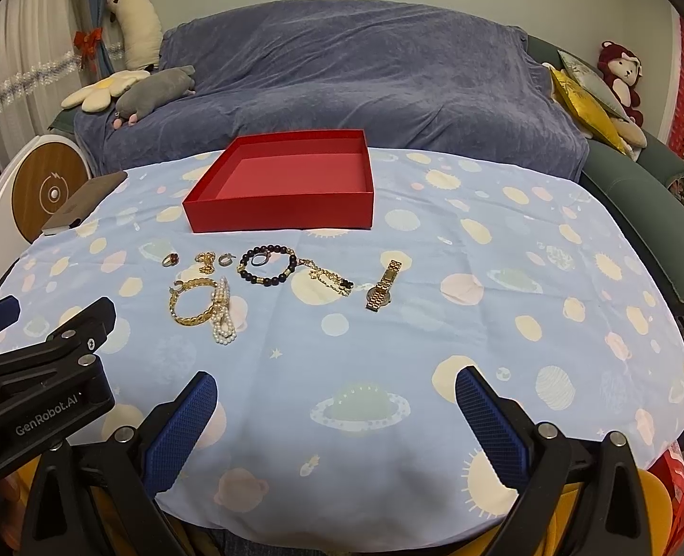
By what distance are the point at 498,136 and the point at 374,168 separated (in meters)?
0.707

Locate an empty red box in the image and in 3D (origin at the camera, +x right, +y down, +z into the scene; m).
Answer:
(281, 209), at (-0.071, -0.081, 0.335)

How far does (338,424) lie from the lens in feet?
0.651

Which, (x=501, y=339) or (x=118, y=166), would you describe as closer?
(x=501, y=339)

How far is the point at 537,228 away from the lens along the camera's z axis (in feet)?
1.223

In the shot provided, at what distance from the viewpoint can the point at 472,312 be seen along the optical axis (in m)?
0.270

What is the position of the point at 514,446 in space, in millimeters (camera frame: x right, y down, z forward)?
(48, 46, 61)

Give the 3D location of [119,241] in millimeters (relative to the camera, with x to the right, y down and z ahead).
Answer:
(-341, -59, 352)

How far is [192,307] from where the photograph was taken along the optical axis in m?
0.271

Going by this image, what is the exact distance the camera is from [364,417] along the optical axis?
202mm

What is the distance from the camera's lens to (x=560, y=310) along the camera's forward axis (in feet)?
0.876

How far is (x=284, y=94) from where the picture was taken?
36.33 inches

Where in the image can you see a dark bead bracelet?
(266, 279)

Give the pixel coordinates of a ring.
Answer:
(172, 260)

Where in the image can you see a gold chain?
(330, 277)

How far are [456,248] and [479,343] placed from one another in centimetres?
13.2

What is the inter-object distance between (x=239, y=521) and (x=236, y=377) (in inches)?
4.73

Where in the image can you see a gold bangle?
(190,321)

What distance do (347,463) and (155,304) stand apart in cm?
25.2

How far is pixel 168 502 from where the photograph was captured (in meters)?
0.141

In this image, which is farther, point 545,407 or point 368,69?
point 368,69

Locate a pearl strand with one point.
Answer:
(223, 317)
